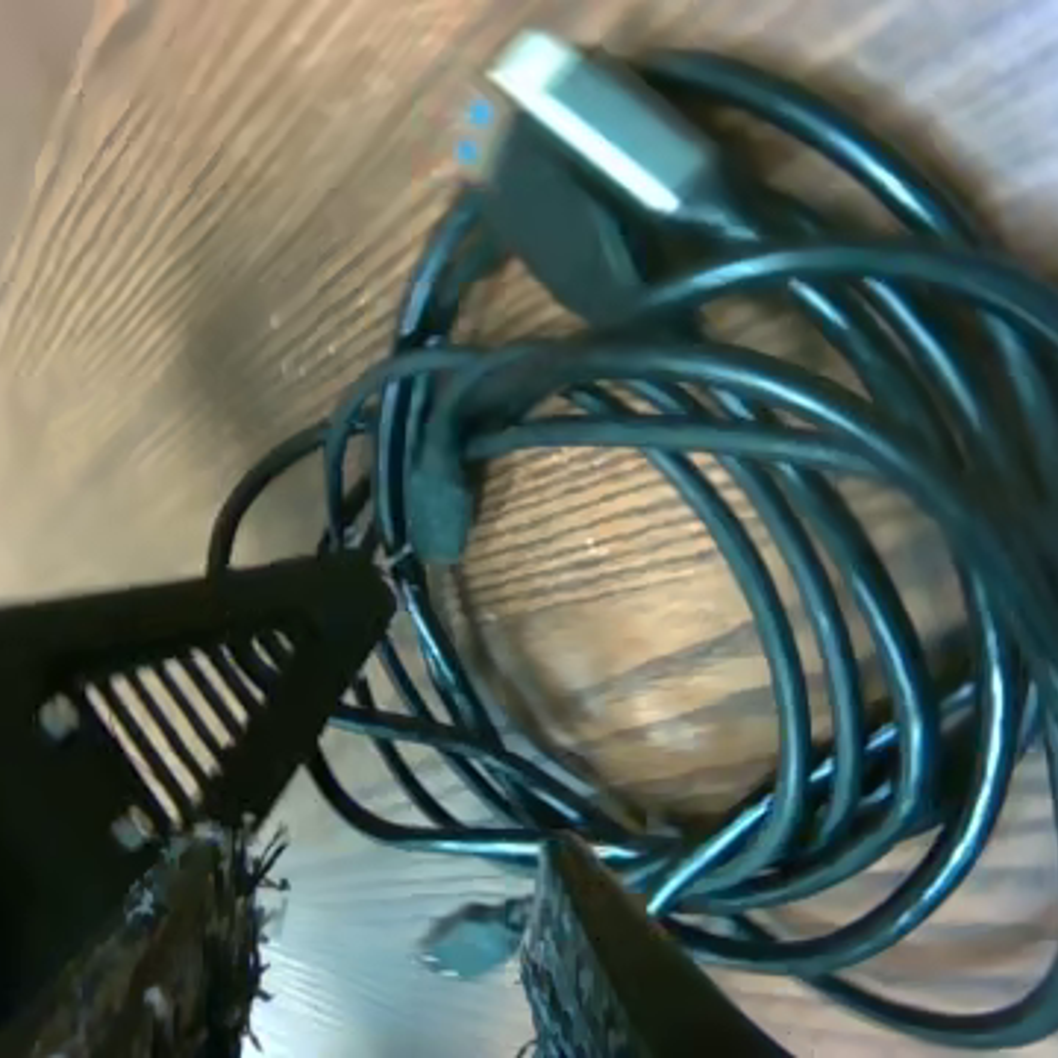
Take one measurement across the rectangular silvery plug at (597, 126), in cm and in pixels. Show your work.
Physical span ≈ 1.0 cm
Edges: (576, 154), (632, 83)
Span in the image = √((632 − 576)² + (154 − 83)²) = 90 px
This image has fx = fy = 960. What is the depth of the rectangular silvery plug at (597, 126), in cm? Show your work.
Distance from the camera = focal length × physical span ÷ span in the image = 960 × 1.0 ÷ 90 = 10.7 cm
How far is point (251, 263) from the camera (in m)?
0.21
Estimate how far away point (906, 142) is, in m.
0.10
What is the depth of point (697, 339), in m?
0.12
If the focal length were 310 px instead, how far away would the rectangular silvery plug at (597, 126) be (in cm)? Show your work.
Distance from the camera = focal length × physical span ÷ span in the image = 310 × 1.0 ÷ 90 = 3.4 cm
